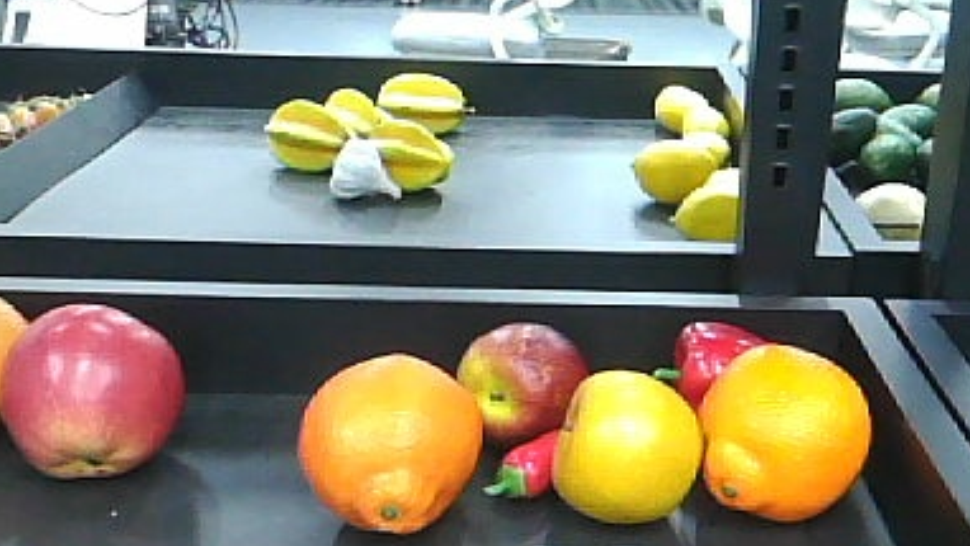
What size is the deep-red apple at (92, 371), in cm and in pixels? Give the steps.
Physical size ≈ 9.4 cm
Endpoints: (92, 306), (92, 476)
Size in pixels = 476 - 306 = 170 px
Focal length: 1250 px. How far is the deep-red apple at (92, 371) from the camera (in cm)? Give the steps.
Depth = focal length · physical size / size in pixels = 1250 · 9.4 / 170 = 69.1 cm
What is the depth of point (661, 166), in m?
1.208
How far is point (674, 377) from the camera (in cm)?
77.5
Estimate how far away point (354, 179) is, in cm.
120.8
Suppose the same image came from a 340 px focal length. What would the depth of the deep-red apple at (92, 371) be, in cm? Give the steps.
Depth = focal length · physical size / size in pixels = 340 · 9.4 / 170 = 18.8 cm
